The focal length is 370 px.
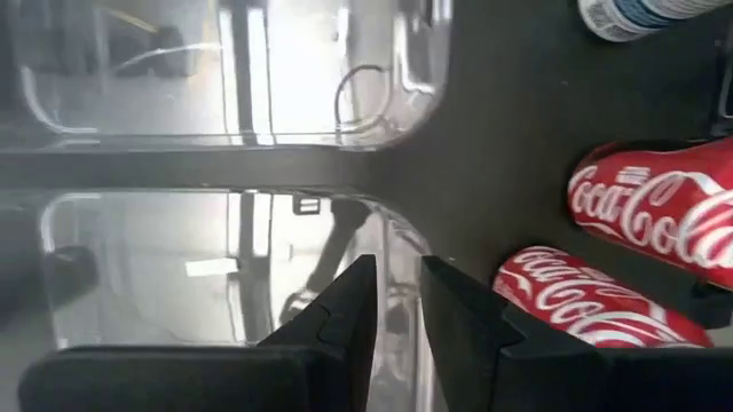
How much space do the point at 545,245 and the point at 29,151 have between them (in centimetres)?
35.5

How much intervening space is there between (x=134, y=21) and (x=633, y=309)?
31.5 centimetres

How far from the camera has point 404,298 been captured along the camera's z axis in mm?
266

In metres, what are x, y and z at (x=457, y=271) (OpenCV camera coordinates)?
(0.022, 0.015, 0.093)

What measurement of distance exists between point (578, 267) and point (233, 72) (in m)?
0.24

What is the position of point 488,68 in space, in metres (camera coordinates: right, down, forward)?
(0.078, -0.093, 0.242)

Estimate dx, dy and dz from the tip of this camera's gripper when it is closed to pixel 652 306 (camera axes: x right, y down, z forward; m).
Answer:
(0.115, 0.023, 0.052)

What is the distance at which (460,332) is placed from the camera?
7.3 cm

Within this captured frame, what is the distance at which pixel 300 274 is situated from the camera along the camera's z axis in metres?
0.26

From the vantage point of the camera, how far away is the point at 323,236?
0.26m

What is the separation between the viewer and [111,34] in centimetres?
23.1

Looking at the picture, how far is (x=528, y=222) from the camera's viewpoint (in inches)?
10.25

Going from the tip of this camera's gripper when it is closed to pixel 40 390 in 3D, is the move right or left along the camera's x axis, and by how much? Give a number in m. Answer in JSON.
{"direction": "left", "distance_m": 0.042}

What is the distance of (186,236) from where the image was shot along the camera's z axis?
25.3cm

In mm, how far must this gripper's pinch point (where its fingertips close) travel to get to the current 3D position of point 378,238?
148

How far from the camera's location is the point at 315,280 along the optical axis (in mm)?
261

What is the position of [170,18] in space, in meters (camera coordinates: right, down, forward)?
(-0.125, -0.120, 0.230)

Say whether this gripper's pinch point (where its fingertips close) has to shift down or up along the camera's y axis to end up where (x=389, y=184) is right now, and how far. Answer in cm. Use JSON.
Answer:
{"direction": "up", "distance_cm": 3.6}

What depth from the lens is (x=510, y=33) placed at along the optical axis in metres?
0.24

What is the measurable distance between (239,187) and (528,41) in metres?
0.21

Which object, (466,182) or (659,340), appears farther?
(466,182)

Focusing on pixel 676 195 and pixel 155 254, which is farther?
pixel 155 254

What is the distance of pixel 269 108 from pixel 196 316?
15.5cm

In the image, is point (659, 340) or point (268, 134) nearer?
point (659, 340)

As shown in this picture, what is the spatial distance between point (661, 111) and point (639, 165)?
10.2 cm
